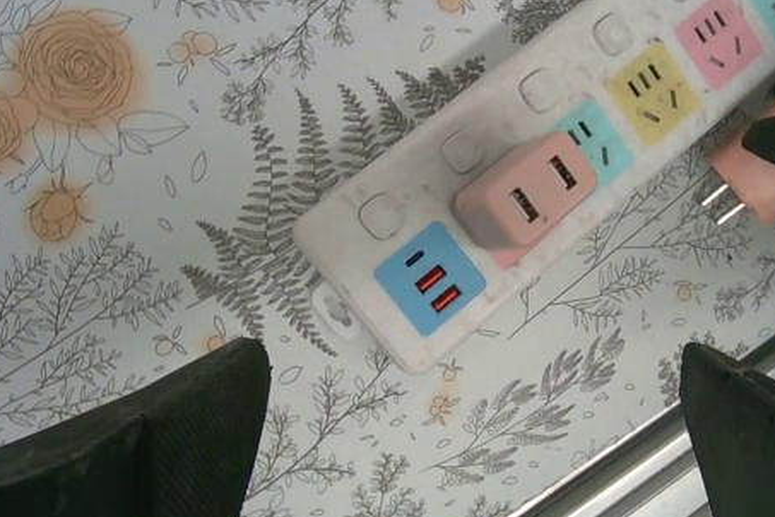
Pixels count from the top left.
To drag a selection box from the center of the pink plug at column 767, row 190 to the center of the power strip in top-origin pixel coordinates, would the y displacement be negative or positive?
negative
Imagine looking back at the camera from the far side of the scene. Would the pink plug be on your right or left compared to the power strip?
left
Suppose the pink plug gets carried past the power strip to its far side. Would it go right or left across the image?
left
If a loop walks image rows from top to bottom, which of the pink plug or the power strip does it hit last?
the pink plug
